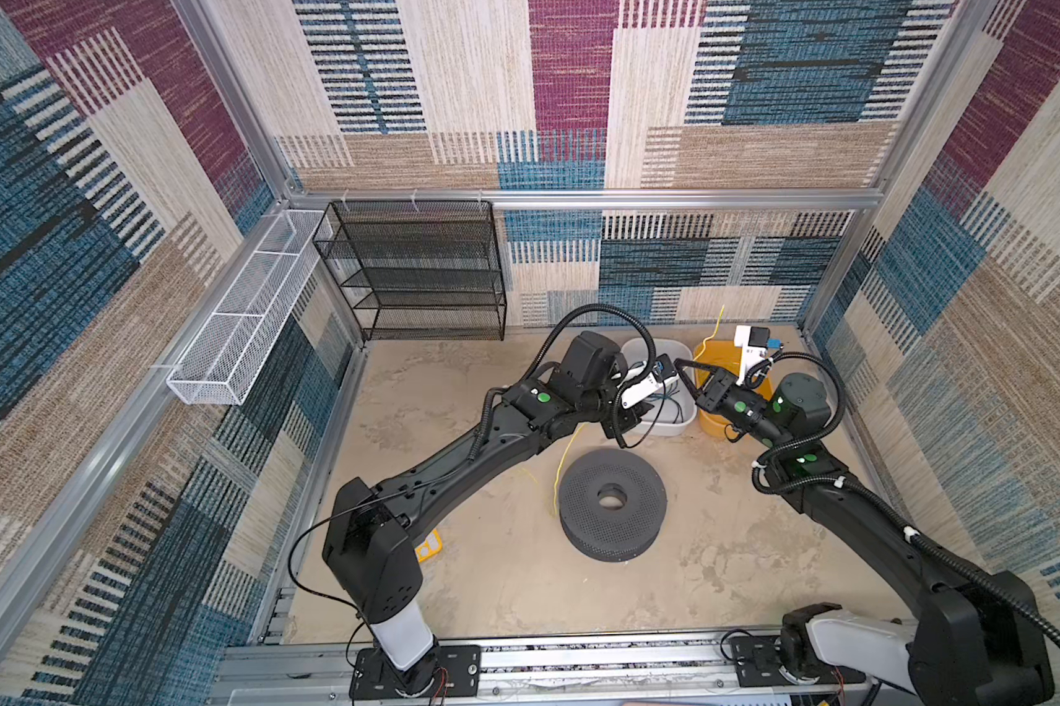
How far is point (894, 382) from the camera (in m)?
0.96
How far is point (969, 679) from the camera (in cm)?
40.4
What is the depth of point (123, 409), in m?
0.59
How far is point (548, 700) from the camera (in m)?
0.73
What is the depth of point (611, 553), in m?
0.86
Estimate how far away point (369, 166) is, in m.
0.92
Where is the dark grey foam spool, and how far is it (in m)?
(594, 531), 0.824 m
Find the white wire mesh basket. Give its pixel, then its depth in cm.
(220, 367), 70.9 cm
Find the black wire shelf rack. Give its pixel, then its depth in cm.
(406, 270), 112.3 cm
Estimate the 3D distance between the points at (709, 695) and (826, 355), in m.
0.86
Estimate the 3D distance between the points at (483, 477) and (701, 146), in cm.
77.5
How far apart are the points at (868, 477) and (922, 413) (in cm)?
19.5
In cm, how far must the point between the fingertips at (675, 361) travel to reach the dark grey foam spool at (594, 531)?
32.9
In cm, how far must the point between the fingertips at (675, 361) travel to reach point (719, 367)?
7.7
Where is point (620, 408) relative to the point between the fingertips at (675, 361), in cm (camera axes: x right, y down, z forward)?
-9.7, 7.1, -7.4
